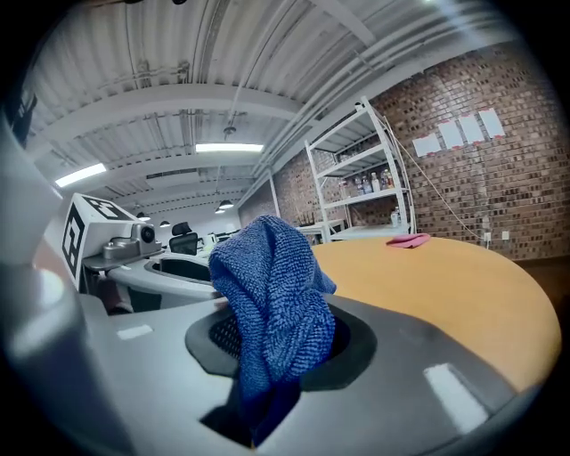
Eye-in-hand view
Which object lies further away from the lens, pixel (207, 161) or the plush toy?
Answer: not visible
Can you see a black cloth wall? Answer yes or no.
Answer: no
